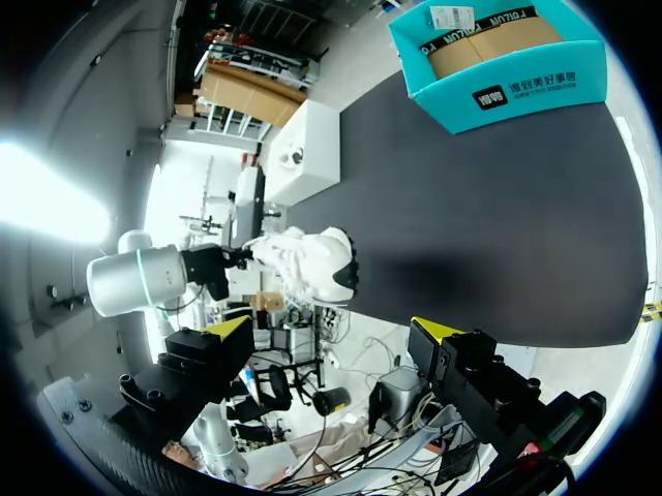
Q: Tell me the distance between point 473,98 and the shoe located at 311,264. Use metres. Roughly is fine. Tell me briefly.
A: About 0.4m.
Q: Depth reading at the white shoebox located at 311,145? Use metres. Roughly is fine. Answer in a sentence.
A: The camera is 0.6m from the white shoebox located at 311,145.
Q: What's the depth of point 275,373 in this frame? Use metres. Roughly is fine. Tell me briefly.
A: 2.1m, roughly.
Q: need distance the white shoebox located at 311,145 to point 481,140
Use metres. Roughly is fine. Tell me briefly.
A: Close to 0.5m.
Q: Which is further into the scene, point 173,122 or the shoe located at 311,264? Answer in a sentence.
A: The more distant is point 173,122.
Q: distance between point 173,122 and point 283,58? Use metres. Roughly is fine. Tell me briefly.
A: Straight line: 3.2m.
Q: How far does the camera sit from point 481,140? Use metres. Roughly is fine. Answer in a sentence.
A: That's 0.3m.
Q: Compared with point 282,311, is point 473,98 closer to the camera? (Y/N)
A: Y
